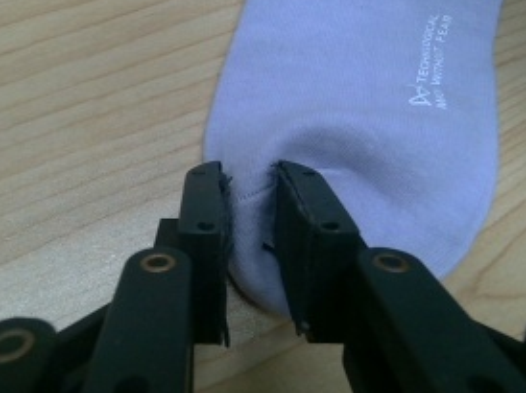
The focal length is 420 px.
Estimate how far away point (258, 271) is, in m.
0.088
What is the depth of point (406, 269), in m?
0.067
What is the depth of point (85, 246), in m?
0.111
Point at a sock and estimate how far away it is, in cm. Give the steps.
Position in the image: (356, 92)
Edge pixels: (212, 113), (495, 138)
Size in pixels = √((495 - 212)² + (138 - 113)²) = 284 px
True size ≈ 8.3 cm
Distance = focal length · true size / size in pixels = 420 · 8.3 / 284 = 12.3 cm
